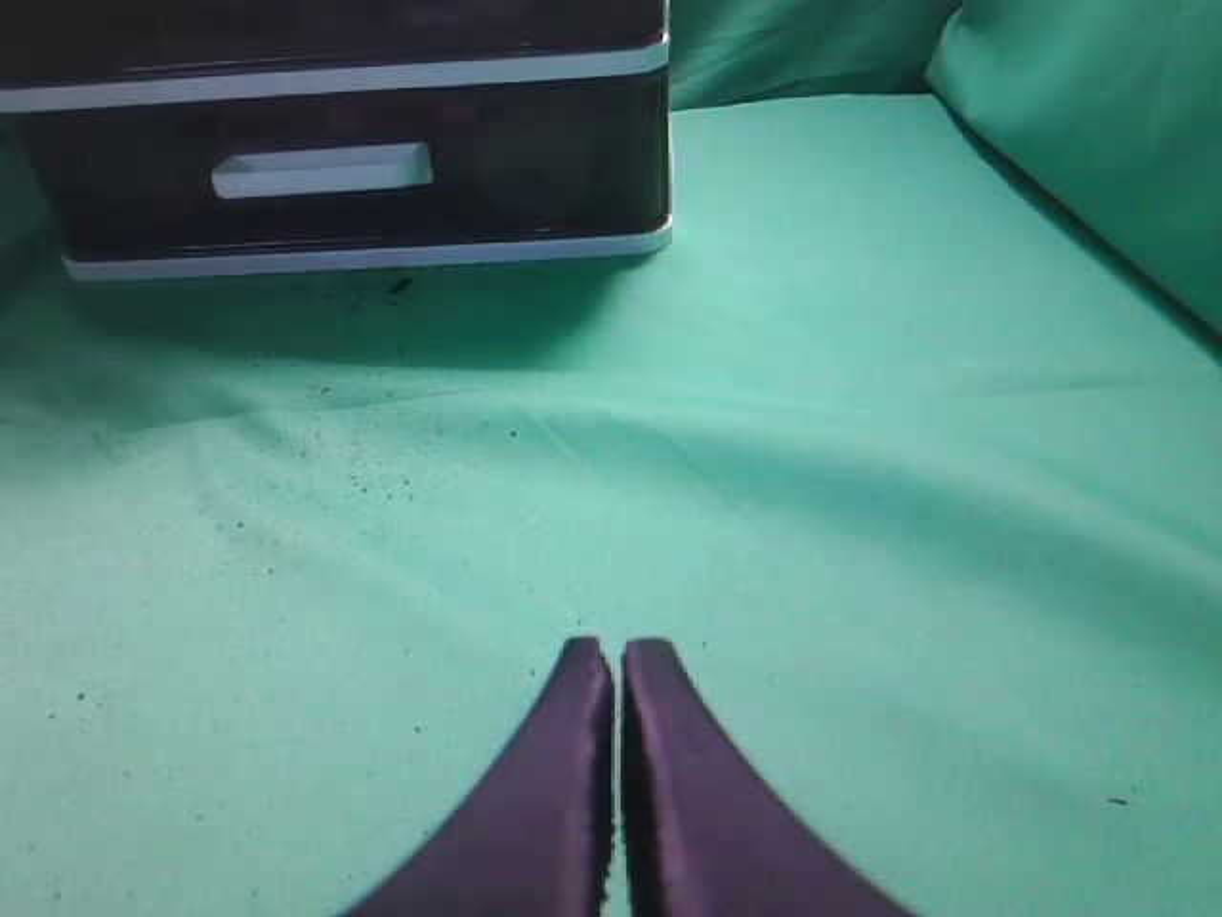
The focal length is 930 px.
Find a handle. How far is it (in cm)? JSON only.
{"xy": [294, 172], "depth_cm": 43.8}
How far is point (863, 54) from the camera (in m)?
0.608
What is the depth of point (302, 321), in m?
0.439
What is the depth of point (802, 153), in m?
0.544
